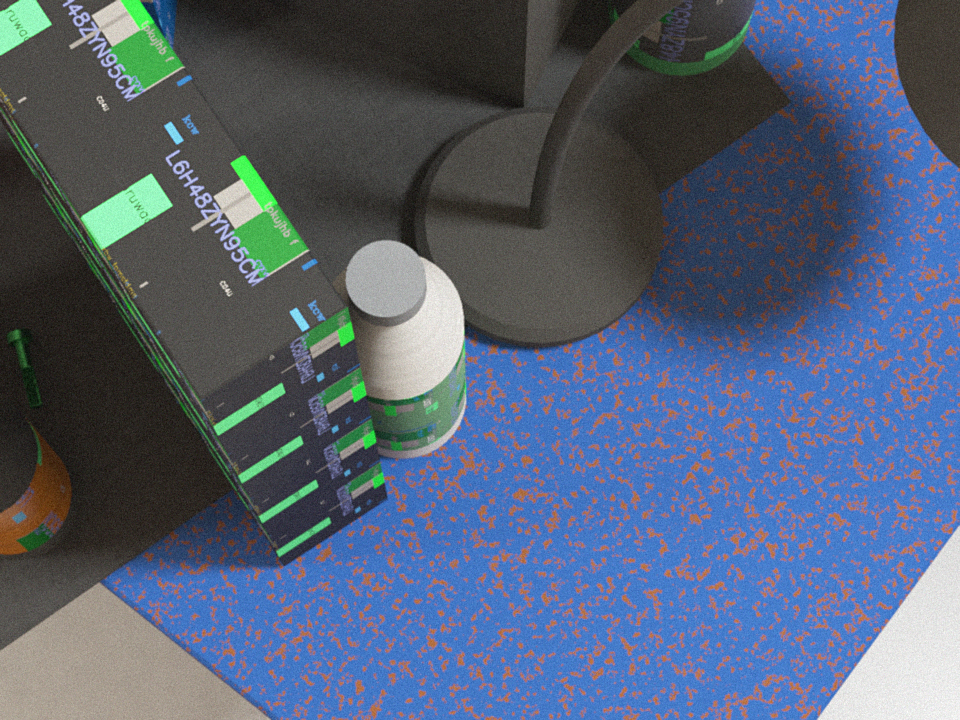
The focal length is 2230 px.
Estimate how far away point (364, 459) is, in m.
0.896
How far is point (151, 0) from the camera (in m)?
0.984
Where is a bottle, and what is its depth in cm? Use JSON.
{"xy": [406, 346], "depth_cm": 85.7}
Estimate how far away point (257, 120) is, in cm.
103.8
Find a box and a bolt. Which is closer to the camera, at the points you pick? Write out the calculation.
Box: pixel (194, 261), depth ≈ 70.5 cm
Bolt: pixel (26, 364), depth ≈ 99.8 cm
Compare the depths: 70.5 < 99.8
Answer: box
